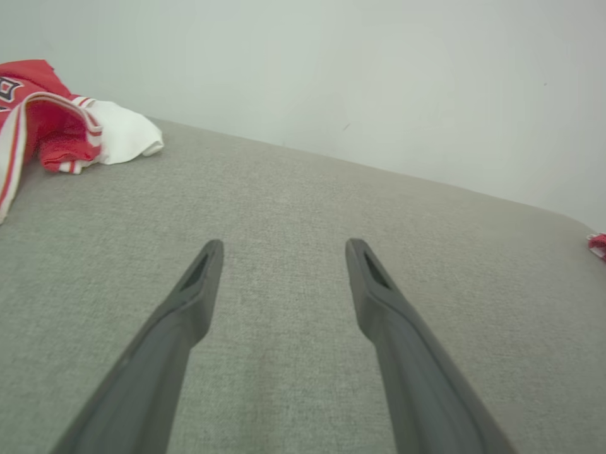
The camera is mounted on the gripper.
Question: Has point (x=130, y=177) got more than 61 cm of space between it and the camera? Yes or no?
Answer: No.

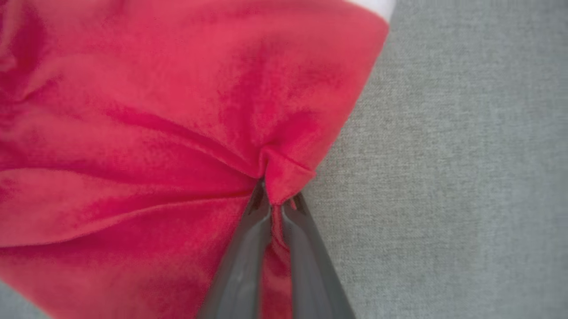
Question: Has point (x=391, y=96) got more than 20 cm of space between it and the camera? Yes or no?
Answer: No.

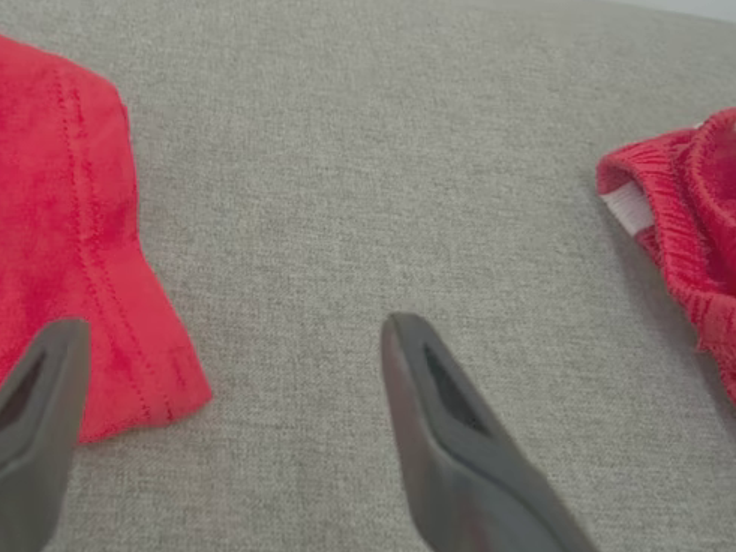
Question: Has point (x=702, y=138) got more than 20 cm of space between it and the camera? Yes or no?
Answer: Yes.

